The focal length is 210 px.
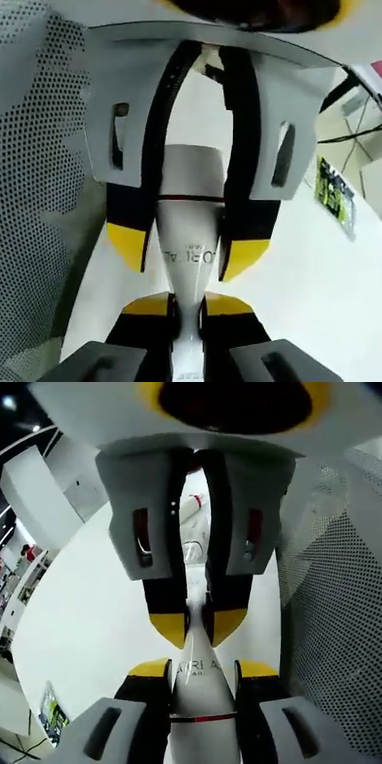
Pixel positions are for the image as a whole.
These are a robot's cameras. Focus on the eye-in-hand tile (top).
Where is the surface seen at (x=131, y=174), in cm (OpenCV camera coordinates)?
(-2.3, -0.7, 7.9)

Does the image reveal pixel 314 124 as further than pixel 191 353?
No

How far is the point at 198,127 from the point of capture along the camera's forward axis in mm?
245

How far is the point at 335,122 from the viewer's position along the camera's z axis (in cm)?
232.2

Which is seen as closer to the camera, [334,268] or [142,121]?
[142,121]

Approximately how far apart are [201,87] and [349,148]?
2962mm

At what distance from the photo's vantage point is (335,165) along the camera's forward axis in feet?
5.946

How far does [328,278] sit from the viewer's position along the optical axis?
0.811ft

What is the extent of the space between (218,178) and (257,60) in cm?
7.2

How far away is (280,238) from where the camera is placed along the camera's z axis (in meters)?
0.232

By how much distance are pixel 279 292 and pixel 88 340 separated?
20.8 cm

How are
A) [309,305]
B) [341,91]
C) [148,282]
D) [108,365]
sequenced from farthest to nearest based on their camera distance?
[341,91], [309,305], [148,282], [108,365]

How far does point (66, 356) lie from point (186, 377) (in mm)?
108

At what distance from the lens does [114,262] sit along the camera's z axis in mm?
157

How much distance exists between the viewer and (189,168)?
0.113 metres

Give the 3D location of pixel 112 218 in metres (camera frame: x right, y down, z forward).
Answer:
(-0.036, 0.012, 0.090)

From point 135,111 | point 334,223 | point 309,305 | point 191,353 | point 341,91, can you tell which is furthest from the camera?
point 341,91

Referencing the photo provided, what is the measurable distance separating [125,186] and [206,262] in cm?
5.5

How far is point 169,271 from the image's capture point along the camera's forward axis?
0.327 ft

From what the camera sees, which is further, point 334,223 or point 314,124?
point 334,223

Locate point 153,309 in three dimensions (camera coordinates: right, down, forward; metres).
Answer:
(-0.017, 0.053, 0.080)

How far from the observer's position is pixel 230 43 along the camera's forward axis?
49mm

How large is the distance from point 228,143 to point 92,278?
0.214 metres
